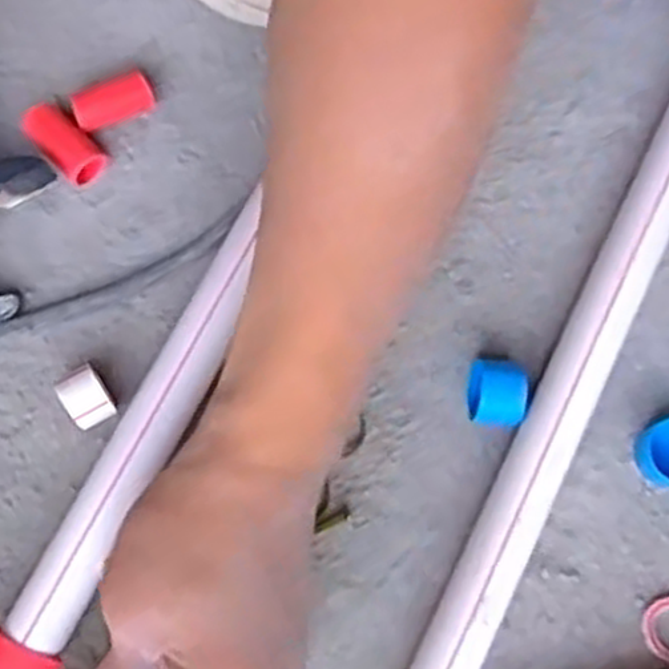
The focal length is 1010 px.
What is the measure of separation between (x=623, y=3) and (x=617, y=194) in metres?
0.11

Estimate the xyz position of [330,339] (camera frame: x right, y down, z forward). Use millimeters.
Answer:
(-2, 2, 337)

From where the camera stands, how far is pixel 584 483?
45.0 cm

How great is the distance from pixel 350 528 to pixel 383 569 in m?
0.02

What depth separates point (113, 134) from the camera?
1.581 ft

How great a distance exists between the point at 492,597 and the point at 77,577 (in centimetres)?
16.4

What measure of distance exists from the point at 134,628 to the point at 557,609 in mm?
185

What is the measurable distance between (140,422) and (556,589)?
0.620 ft

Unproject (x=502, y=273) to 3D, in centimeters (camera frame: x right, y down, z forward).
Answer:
(7.9, -2.9, 47.8)

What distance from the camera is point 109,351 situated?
45.2 cm

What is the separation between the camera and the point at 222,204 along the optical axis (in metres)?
0.48

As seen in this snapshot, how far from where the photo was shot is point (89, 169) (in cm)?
46.5

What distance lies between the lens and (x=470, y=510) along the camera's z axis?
1.447ft

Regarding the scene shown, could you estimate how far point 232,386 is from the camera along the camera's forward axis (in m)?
0.35

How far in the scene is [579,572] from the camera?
17.15 inches

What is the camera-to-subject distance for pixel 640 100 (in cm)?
49.1

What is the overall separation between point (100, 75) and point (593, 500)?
12.16 inches

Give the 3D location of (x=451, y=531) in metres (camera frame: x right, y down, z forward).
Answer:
(0.050, 0.084, 0.436)
